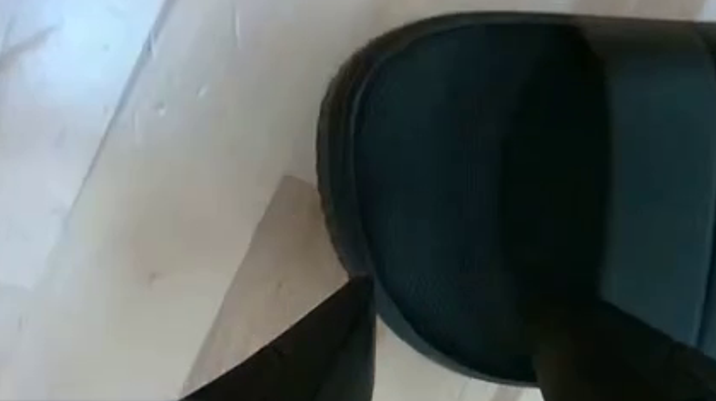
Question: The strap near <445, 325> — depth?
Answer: Estimated at 13.5 cm.

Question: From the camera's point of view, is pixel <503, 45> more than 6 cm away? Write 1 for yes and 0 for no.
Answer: 1

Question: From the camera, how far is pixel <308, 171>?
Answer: It's 15.5 cm away.

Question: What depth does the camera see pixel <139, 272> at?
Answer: 15.3 cm.

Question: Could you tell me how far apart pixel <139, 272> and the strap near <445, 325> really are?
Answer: Roughly 8.2 cm in a straight line.

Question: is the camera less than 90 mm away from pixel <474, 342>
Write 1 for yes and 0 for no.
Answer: 0

